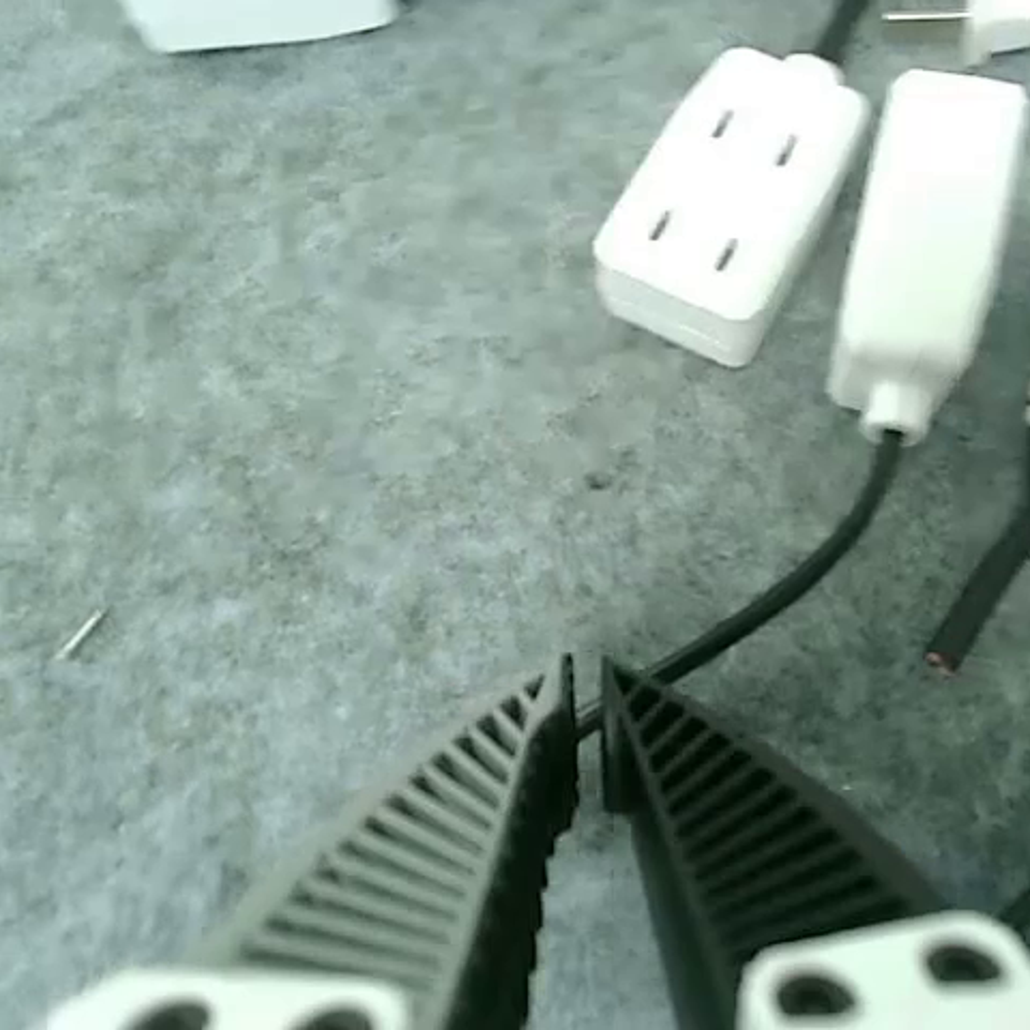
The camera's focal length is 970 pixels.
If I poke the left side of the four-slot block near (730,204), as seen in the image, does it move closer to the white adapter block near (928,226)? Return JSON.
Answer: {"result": "yes"}
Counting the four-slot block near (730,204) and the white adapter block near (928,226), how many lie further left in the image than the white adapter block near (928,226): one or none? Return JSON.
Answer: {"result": "one"}
